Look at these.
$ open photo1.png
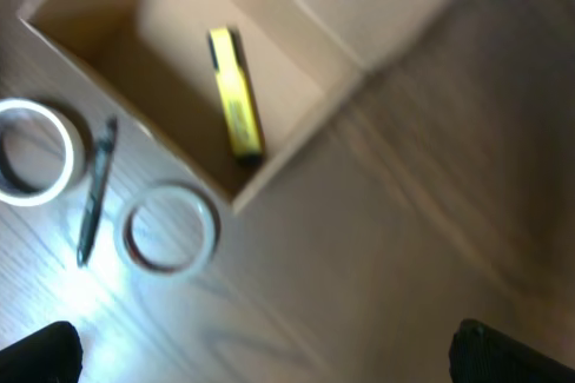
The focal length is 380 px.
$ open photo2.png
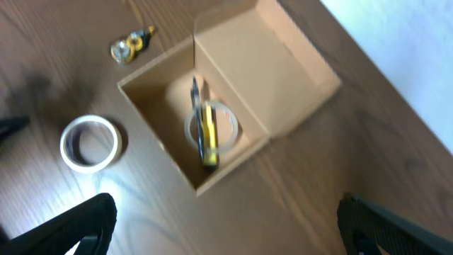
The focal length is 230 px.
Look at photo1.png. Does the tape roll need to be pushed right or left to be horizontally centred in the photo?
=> Right
